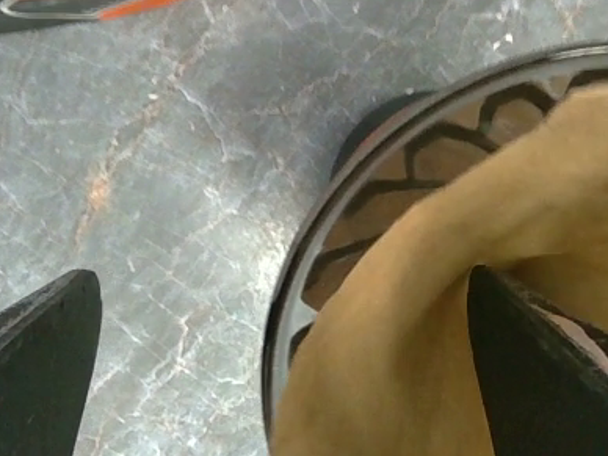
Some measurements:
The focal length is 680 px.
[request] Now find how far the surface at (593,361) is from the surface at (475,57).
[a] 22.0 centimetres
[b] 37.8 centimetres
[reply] [a]
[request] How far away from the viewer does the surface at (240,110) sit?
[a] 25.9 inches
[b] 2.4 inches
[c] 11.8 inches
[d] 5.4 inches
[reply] [c]
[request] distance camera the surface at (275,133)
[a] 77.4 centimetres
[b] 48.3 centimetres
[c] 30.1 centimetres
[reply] [c]
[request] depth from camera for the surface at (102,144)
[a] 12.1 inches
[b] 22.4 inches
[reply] [a]
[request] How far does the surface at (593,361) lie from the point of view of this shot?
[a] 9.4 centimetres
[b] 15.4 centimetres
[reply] [a]
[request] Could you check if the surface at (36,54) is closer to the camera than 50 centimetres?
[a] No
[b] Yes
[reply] [b]
